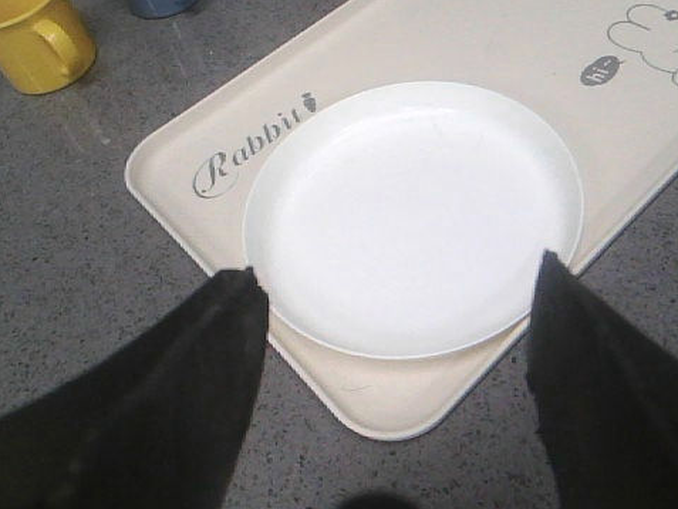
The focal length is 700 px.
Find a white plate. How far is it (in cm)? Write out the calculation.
Location: (404, 216)
Endpoints: (245, 221), (582, 221)
Span in pixels = 582 - 245 = 337 px
Actual span ≈ 18.1 cm
Distance = focal length · actual span / span in pixels = 700 · 18.1 / 337 = 37.6 cm
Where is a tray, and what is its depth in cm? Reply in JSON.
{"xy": [628, 43], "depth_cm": 45.9}
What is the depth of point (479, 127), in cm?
42.1
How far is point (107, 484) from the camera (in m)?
0.072
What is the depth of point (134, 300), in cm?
38.5
